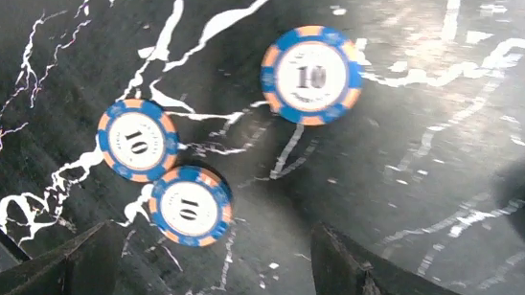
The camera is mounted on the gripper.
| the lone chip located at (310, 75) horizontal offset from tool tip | 0.039 meters right |
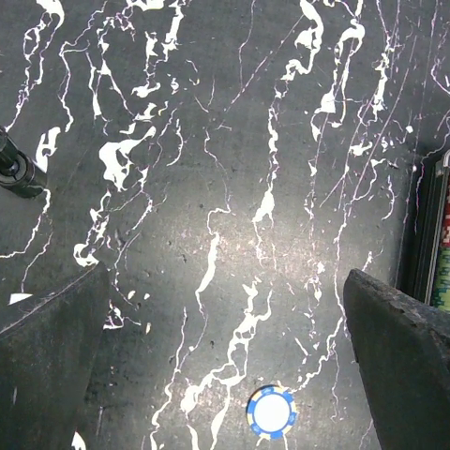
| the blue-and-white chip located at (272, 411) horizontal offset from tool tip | 0.036 meters right |
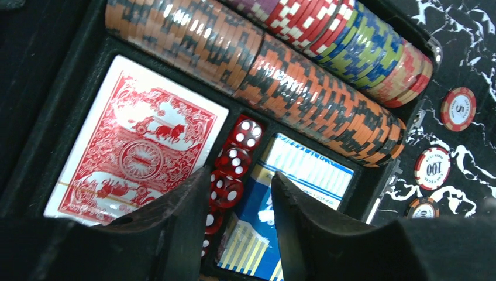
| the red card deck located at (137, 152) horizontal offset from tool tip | 0.054 meters left |
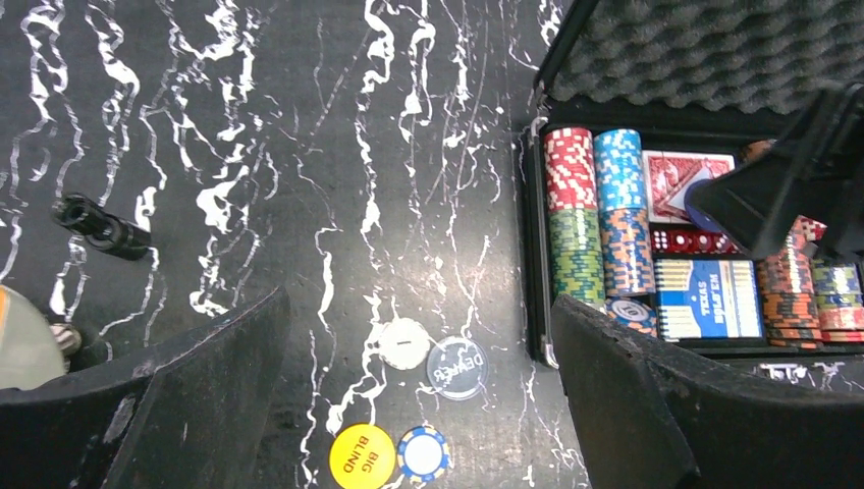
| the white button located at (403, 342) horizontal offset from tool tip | 0.013 meters left |
